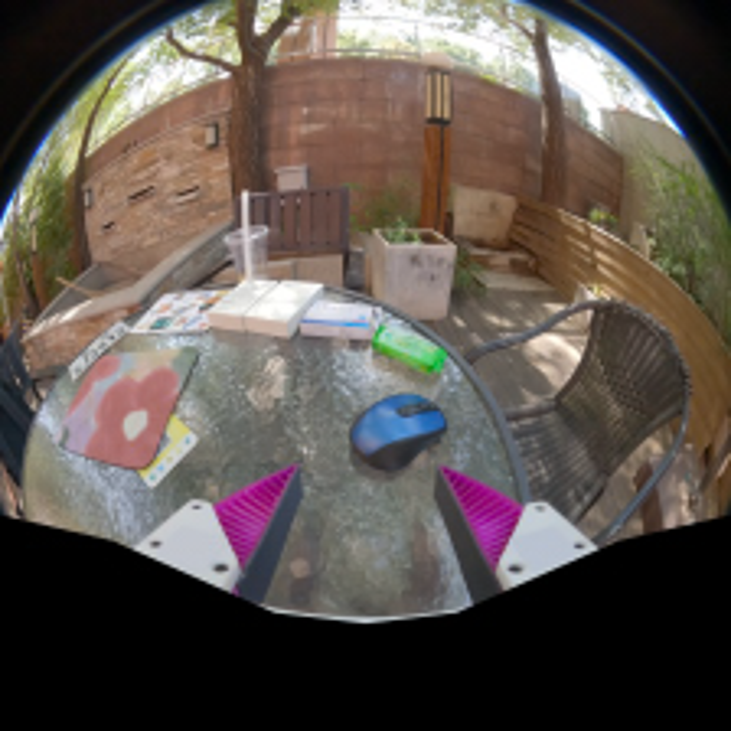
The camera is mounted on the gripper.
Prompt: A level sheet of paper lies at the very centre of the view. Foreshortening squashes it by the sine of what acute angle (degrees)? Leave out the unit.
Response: 41

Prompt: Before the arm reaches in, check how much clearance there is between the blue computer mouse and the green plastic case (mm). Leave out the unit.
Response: 68

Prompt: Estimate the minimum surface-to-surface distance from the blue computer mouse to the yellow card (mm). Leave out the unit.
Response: 159

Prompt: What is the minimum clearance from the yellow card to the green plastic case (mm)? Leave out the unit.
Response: 229

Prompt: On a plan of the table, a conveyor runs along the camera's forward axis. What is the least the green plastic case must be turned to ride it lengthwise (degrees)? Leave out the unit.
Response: 60

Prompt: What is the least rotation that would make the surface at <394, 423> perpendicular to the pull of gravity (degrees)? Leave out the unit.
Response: 9

